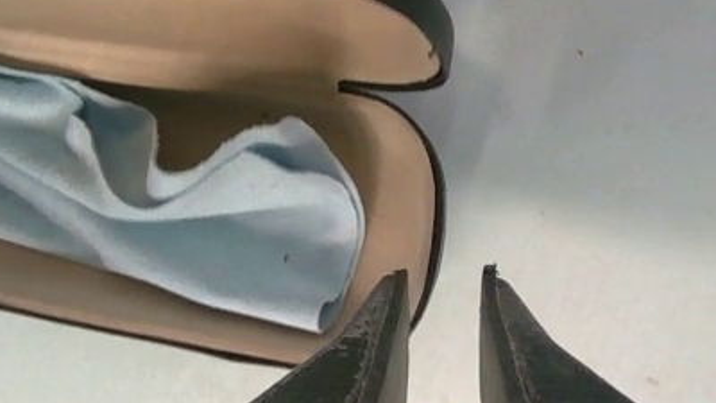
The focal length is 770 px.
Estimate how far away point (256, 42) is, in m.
0.163
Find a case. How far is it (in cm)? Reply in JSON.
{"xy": [230, 13], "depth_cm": 15.5}
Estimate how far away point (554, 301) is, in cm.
18.4
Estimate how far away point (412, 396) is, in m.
0.193
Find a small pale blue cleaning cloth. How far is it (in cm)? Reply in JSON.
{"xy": [235, 231], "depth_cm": 17.6}
